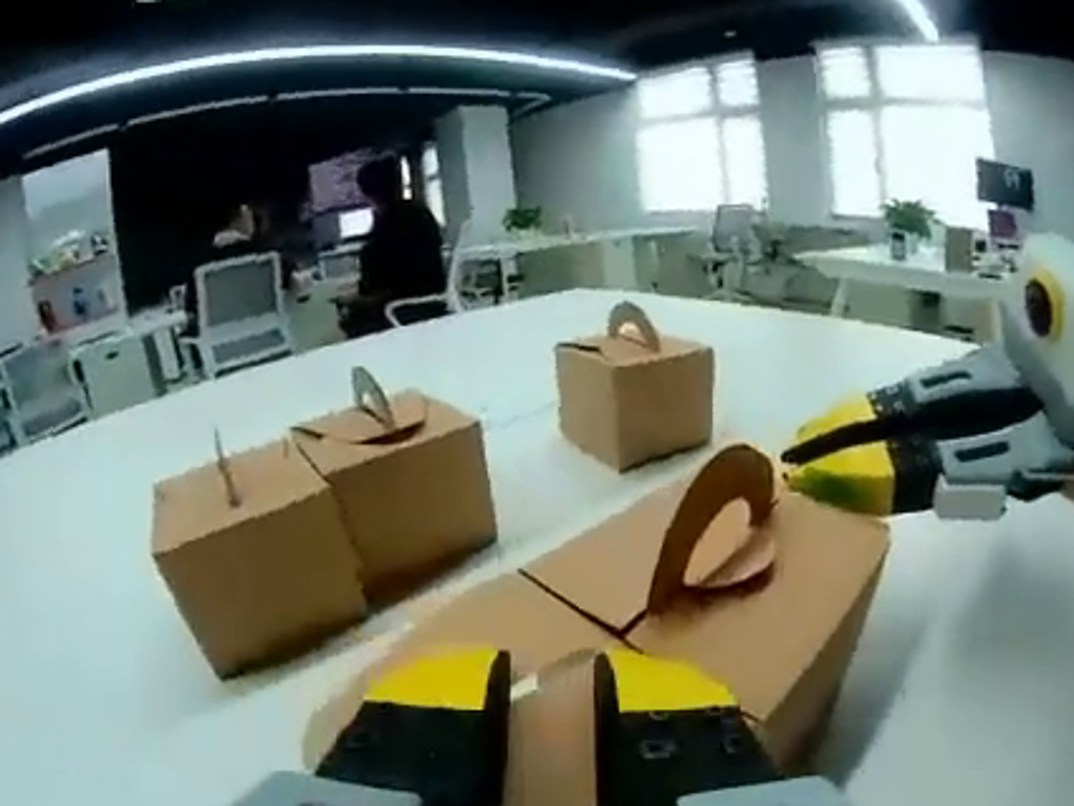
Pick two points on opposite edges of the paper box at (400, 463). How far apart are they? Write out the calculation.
True size: about 13.2 cm
Endpoints: (357, 370), (449, 567)
Size in the image = sqrt((449 - 357)^2 + (567 - 370)^2) = 217 px
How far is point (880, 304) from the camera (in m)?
2.741
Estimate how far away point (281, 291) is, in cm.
231.8
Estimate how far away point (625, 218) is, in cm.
542.3
